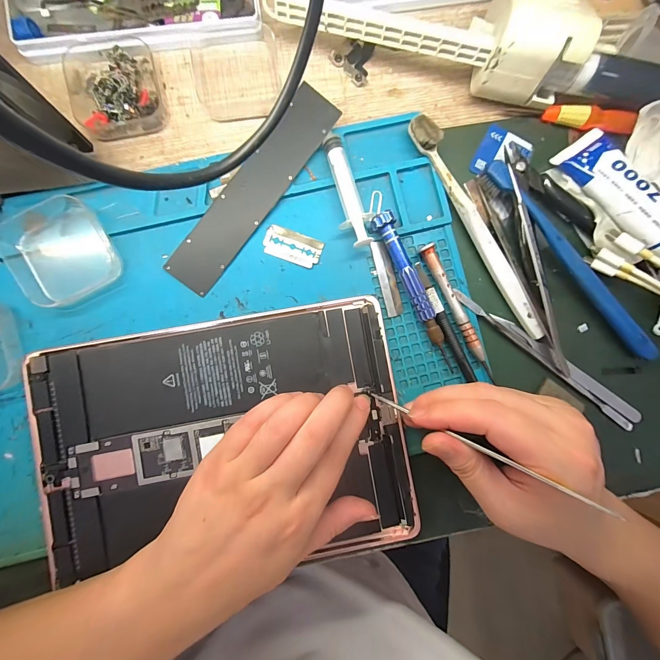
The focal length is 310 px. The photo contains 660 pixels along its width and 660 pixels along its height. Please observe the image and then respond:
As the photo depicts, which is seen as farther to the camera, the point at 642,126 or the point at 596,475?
the point at 642,126

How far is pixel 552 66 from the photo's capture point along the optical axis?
0.678 ft

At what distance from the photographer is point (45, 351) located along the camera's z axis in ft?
0.708

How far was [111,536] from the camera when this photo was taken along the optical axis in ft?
0.689

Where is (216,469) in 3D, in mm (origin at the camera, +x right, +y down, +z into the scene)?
(-67, 83, 182)

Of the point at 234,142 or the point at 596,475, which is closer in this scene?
the point at 596,475

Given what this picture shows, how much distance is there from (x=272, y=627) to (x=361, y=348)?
0.289 metres

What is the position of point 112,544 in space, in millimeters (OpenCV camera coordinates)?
(-148, 146, 210)

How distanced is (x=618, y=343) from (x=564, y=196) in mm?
119

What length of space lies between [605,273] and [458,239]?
11.3cm

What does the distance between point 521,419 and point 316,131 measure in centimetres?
22.8

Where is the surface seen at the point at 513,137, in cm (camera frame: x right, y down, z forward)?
(14.4, -15.1, 24.1)

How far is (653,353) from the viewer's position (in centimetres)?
22.7

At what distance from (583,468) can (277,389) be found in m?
0.177

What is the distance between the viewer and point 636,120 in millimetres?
226

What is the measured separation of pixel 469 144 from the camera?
0.241 metres

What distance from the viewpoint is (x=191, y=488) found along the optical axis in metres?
0.186

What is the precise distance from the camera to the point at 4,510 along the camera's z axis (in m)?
0.215

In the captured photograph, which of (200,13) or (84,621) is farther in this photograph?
(200,13)

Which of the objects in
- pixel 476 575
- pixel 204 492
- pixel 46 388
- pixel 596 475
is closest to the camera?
pixel 596 475

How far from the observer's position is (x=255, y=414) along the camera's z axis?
0.191 meters

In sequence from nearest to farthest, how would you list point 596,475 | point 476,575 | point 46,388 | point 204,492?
point 596,475
point 204,492
point 46,388
point 476,575

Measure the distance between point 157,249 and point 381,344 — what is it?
17.8 centimetres
